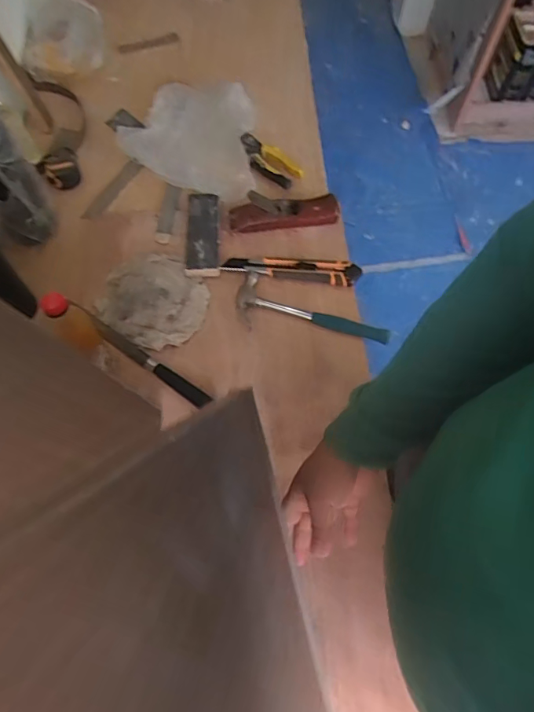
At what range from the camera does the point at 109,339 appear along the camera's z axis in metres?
0.784

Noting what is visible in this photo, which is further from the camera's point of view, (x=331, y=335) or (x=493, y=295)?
(x=331, y=335)

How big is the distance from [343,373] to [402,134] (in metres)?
1.325

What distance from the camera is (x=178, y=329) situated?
785 mm

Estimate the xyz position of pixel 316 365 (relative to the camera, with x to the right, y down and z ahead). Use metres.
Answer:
(0.077, 0.015, 0.772)

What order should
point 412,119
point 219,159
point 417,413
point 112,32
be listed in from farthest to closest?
point 412,119, point 112,32, point 219,159, point 417,413

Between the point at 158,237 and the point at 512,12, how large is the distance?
4.543 ft

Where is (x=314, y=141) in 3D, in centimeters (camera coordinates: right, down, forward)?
(9.7, -43.7, 99.8)

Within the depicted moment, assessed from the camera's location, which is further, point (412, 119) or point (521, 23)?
point (412, 119)

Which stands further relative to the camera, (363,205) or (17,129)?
(363,205)

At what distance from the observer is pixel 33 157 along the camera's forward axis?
3.152 feet

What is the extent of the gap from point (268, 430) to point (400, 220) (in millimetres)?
1154

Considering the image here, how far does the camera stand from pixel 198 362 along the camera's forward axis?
2.512ft

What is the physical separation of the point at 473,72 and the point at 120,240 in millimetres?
1283

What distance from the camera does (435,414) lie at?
0.428 metres

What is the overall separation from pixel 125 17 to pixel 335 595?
1.379m

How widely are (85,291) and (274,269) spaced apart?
315 mm

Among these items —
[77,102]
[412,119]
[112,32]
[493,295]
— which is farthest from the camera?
[412,119]

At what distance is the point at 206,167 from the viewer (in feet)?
2.852

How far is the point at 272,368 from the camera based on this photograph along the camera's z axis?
0.772m

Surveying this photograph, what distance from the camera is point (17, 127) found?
35.59 inches

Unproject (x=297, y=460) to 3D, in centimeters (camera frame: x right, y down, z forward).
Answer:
(4.3, 14.9, 70.2)

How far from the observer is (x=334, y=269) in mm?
817
